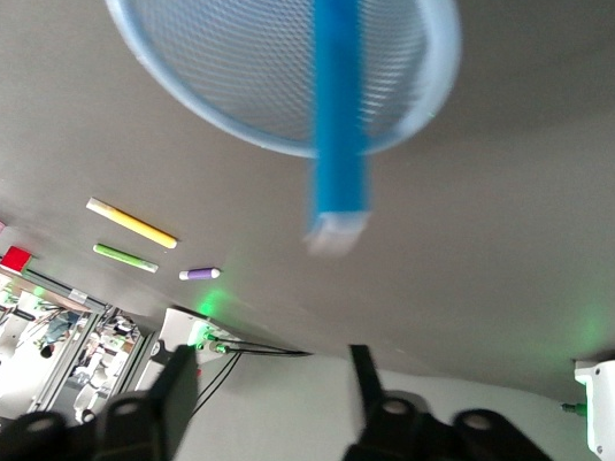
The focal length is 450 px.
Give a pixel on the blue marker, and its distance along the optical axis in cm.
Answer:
(339,89), 11.3 cm

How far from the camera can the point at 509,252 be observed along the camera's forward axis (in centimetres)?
36.5

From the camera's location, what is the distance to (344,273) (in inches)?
21.10

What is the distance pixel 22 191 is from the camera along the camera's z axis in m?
0.687

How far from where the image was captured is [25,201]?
0.739m

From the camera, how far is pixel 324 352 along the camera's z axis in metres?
1.073

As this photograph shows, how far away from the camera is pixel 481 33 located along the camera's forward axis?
200mm

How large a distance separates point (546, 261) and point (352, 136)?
0.308m

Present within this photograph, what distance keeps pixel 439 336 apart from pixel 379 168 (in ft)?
1.287

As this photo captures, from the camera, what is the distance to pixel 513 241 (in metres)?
0.351

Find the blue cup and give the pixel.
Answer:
(198, 64)

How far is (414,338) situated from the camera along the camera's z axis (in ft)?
2.262

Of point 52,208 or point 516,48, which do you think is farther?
point 52,208

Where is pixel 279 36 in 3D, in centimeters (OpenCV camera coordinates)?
(-1.0, -6.8, 15.2)

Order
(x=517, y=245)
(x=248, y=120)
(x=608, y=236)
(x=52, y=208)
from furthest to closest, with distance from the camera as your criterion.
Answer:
(x=52, y=208) → (x=517, y=245) → (x=608, y=236) → (x=248, y=120)

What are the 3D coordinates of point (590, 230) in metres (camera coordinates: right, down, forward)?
(0.191, 0.000, 0.305)

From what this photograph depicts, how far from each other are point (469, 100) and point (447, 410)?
77.7 centimetres

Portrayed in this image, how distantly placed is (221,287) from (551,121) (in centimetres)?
67.8

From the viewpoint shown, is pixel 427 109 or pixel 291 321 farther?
pixel 291 321
